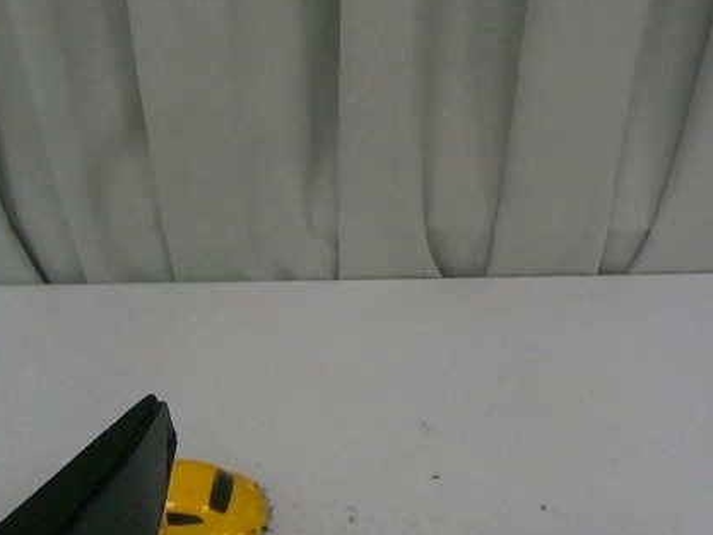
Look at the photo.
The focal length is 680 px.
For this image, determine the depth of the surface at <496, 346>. The depth of the surface at <496, 346> is 52.8 cm.
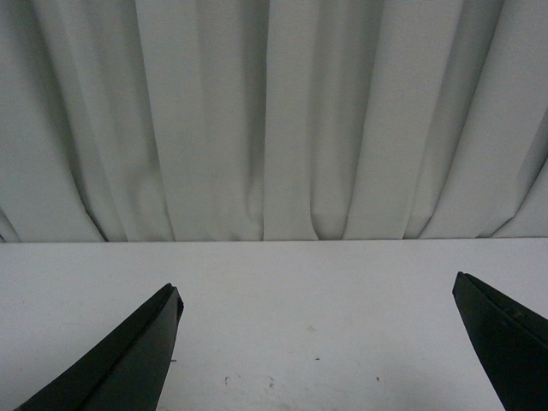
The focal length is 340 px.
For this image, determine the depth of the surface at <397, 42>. The depth of the surface at <397, 42> is 36.3 cm.
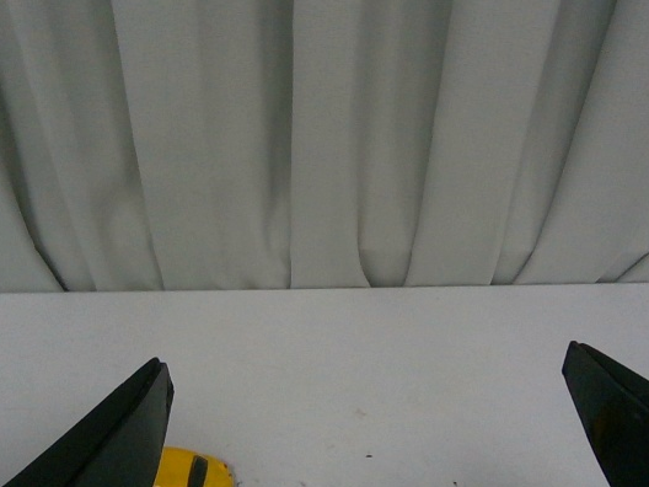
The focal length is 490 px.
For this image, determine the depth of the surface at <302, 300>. The depth of the surface at <302, 300> is 55.2 cm.
